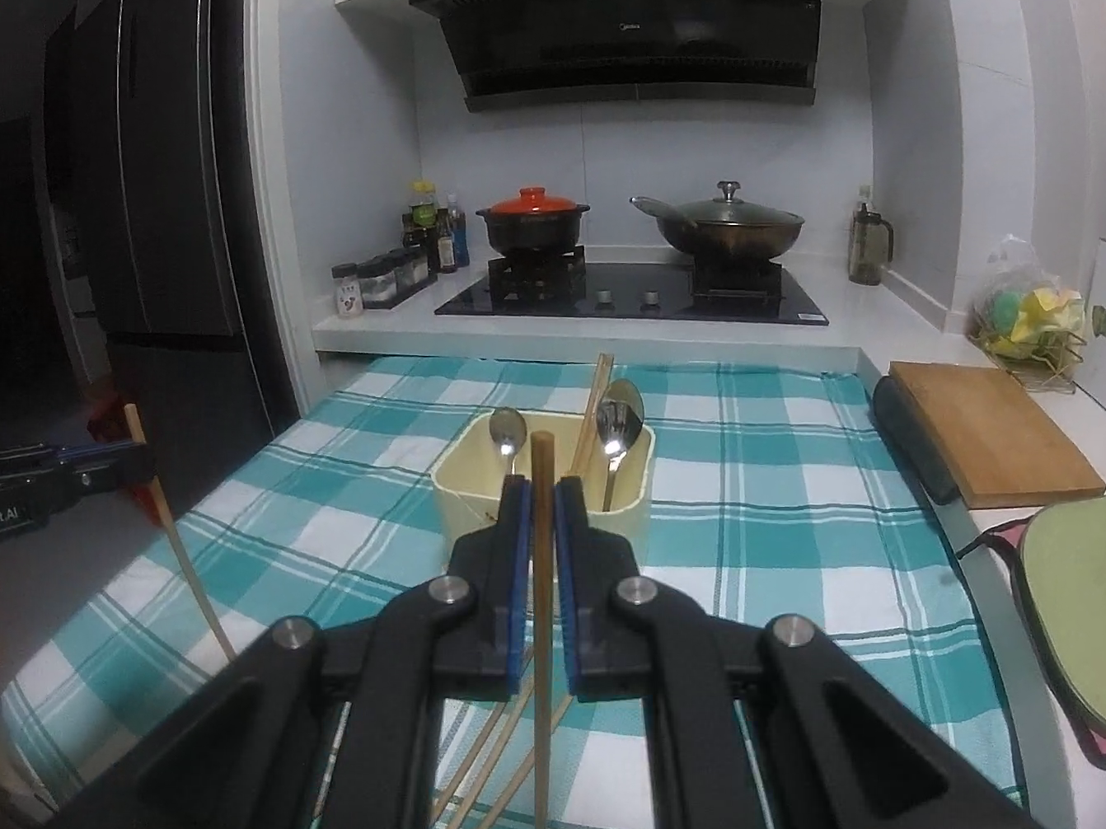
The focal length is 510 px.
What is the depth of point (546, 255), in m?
1.087
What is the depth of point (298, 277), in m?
0.930
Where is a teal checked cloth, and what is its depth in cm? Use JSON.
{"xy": [783, 504], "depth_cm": 47.5}
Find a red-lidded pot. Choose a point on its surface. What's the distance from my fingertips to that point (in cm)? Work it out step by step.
Where the fingertips would meet: pixel (543, 494), depth ≈ 12.9 cm
Red-lidded pot: pixel (536, 222), depth ≈ 102.0 cm
Forward = object depth - fingertip depth = 102.0 - 12.9 = 89.1 cm
Right of the fingertips ≈ -0.7 cm
Down from the fingertips ≈ -31.1 cm
Distance = √(forward² + right² + down²) = √(89.1² + (-0.7)² + (-31.1)²) = 94.4 cm
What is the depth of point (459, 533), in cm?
37.3
